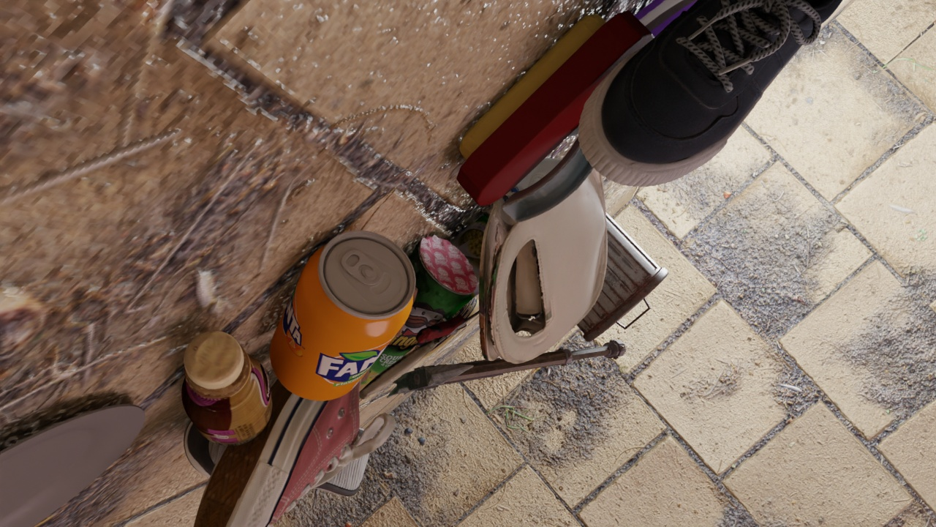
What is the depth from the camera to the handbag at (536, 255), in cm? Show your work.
Edges: (597, 173), (487, 359)
Actual span parallel to the image plane: about 21.7 cm
Apparent span = sqrt((597 - 487)^2 + (359 - 173)^2) = 216 px
Focal length: about 670 px
Distance = focal length * actual span / apparent span = 670 * 21.7 / 216 = 67.3 cm
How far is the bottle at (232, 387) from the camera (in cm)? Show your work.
Edges: (226, 332), (226, 444)
Actual span parallel to the image plane: about 7.7 cm
Apparent span = 444 - 332 = 112 px
Distance = focal length * actual span / apparent span = 670 * 7.7 / 112 = 46.1 cm
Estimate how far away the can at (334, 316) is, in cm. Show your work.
Edges: (380, 235), (306, 399)
Actual span parallel to the image plane: about 13.3 cm
Apparent span = sqrt((380 - 306)^2 + (399 - 235)^2) = 180 px
Distance = focal length * actual span / apparent span = 670 * 13.3 / 180 = 49.5 cm
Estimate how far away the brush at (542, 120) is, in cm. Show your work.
Edges: (469, 195), (641, 23)
Actual span parallel to the image plane: about 18.1 cm
Apparent span = sqrt((641 - 469)^2 + (195 - 23)^2) = 243 px
Distance = focal length * actual span / apparent span = 670 * 18.1 / 243 = 49.9 cm
